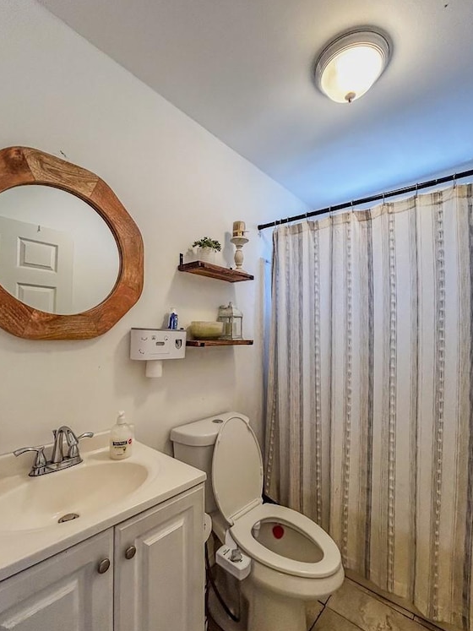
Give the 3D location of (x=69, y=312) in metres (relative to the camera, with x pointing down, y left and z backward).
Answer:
(-0.01, 0.59, -1.01)

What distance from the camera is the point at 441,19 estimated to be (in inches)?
42.0

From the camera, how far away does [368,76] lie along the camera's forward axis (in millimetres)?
1186

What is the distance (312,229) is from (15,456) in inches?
66.7

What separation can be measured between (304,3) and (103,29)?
72 centimetres

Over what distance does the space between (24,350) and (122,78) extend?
117 centimetres

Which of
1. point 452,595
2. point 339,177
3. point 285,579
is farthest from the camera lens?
point 339,177

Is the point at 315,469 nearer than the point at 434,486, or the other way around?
the point at 434,486

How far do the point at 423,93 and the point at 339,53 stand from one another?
50 centimetres

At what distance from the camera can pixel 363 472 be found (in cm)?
143

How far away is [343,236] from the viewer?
1590 mm

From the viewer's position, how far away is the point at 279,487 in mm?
1733

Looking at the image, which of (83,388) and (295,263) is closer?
(83,388)

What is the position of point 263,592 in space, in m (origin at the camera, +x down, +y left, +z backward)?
(1.11, -0.11, -1.07)

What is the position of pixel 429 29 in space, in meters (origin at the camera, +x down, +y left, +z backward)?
(-1.02, -0.69, -1.10)

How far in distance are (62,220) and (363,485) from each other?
181cm

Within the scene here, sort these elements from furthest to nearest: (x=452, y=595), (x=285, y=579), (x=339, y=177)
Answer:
(x=339, y=177)
(x=452, y=595)
(x=285, y=579)

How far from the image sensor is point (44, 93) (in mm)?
1015

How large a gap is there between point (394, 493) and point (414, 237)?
1.24 m

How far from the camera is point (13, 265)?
0.91 meters

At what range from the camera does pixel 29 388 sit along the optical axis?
0.92 m

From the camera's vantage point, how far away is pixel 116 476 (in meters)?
0.95

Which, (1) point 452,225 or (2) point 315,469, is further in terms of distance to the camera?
(2) point 315,469
